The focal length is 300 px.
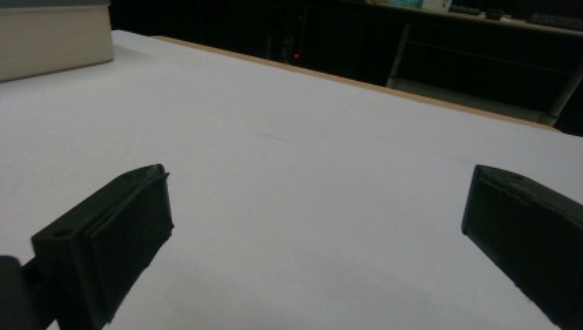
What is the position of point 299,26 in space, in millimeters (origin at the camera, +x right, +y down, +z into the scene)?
(45, -761, 1644)

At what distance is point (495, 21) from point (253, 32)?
114.8 centimetres

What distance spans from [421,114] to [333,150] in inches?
7.06

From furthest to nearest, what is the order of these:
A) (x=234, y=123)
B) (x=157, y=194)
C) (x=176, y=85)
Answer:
(x=176, y=85) > (x=234, y=123) > (x=157, y=194)

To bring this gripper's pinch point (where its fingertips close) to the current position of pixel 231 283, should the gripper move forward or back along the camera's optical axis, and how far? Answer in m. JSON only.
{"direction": "forward", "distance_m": 0.048}

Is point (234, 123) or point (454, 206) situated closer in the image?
point (454, 206)

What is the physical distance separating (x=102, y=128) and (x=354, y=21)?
1.514 m

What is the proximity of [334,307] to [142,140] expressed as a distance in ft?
0.703

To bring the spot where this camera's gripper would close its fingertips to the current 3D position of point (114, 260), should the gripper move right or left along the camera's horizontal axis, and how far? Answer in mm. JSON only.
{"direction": "left", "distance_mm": 46}

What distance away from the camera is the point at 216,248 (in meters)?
0.179

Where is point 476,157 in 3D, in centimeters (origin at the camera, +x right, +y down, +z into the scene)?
(19.7, -0.8, 31.5)

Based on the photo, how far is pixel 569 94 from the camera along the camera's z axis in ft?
4.384

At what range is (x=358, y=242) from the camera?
19.6cm

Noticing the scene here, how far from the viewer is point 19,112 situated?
285 millimetres

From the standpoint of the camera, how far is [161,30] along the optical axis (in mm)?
1487

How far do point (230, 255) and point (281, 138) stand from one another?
0.151 meters

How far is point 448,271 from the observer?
0.604 feet

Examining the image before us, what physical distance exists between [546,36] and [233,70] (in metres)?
1.468

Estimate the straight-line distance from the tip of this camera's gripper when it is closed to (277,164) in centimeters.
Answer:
15.0

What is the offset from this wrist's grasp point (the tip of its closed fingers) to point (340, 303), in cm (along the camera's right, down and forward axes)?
(1.7, 6.7, 4.6)

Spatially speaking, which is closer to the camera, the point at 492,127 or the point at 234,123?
the point at 234,123

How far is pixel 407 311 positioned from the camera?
158 mm

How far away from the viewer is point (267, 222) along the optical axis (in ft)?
0.662

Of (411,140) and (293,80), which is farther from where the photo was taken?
(293,80)

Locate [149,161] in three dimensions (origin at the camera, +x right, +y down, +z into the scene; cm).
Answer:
(-11.5, -0.3, 24.2)

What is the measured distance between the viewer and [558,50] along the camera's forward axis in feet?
4.242

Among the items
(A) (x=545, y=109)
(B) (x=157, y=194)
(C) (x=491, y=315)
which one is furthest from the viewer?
(A) (x=545, y=109)
